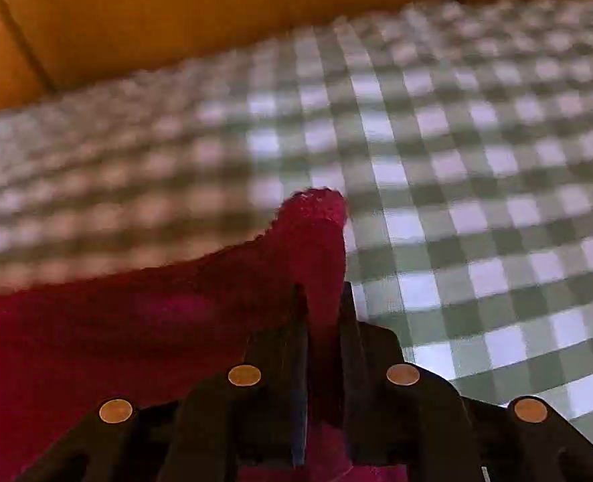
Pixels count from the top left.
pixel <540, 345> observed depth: 14.1 cm
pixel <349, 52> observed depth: 24.1 cm
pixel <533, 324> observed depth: 14.5 cm
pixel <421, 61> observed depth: 22.3 cm
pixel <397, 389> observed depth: 7.6 cm
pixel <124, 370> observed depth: 14.4 cm
